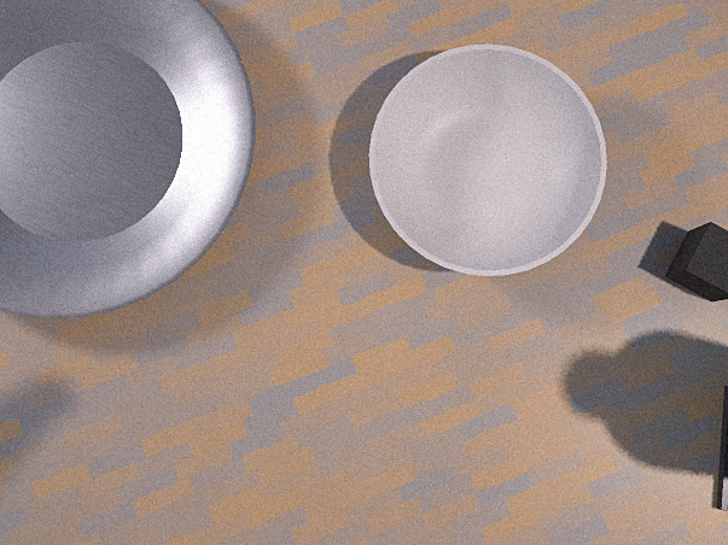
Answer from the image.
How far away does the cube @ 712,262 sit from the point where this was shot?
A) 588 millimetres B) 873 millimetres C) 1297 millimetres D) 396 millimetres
D) 396 millimetres
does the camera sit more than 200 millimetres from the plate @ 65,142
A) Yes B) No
A) Yes
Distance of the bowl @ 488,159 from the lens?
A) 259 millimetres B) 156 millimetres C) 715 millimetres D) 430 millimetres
D) 430 millimetres
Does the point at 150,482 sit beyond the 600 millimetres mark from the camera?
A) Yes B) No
B) No
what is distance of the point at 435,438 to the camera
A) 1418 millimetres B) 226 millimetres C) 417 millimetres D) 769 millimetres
C) 417 millimetres
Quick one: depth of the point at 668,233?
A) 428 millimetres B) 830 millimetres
A) 428 millimetres
